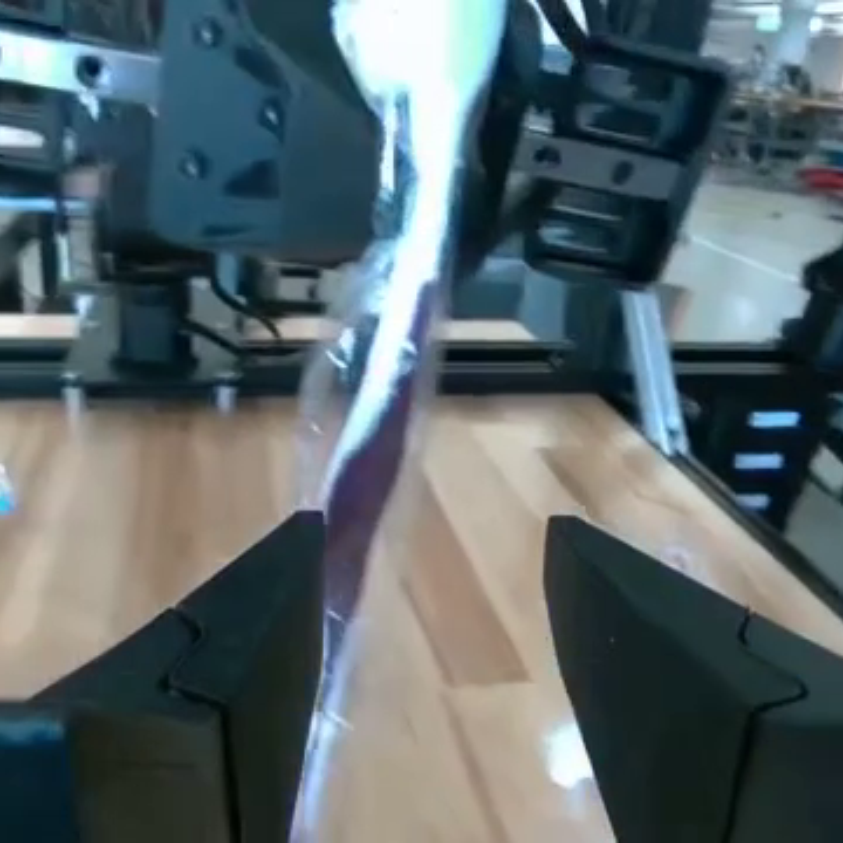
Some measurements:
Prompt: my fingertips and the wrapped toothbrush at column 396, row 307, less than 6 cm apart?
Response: Yes

